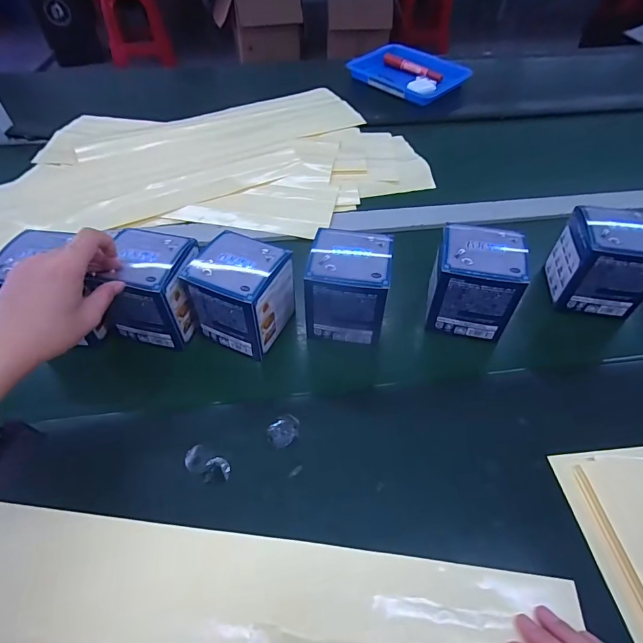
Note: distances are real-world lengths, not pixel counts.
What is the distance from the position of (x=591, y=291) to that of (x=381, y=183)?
326 mm

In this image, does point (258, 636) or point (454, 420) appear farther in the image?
point (454, 420)

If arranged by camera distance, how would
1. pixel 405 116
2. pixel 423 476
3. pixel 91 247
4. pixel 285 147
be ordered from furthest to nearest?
pixel 405 116 → pixel 285 147 → pixel 423 476 → pixel 91 247

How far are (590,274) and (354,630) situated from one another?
40.1cm

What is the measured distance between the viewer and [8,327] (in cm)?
28.2

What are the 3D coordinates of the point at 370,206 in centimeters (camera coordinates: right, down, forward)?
(7.4, -17.3, 59.8)

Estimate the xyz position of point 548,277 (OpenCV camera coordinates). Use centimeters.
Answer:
(28.0, -5.5, 49.0)

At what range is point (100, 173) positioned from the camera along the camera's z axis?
1.948ft

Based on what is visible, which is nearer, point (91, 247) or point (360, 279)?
point (91, 247)

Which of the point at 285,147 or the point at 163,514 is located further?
the point at 285,147

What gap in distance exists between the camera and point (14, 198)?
56.6 centimetres

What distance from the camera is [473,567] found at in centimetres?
29.7

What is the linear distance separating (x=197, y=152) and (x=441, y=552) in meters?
0.632

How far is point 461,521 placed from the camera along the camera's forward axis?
0.321m

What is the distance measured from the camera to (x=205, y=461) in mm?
352

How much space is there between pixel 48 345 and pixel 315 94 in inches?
29.09

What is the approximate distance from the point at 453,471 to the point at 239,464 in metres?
0.187

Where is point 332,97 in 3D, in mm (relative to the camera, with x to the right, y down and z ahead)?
(23, -453, 805)

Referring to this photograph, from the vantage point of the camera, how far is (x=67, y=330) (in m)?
0.305

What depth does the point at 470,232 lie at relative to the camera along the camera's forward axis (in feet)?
1.348

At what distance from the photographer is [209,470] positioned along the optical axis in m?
0.348

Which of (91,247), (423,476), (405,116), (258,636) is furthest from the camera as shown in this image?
(405,116)

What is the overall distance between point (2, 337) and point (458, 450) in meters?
0.374
